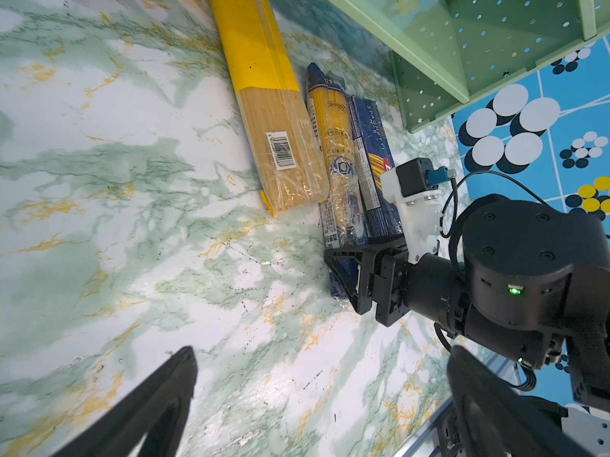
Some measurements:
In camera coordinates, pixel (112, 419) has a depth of 6.7 centimetres.
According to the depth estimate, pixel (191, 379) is 10.3 centimetres from the camera.
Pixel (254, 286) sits 25.9 centimetres from the camera.
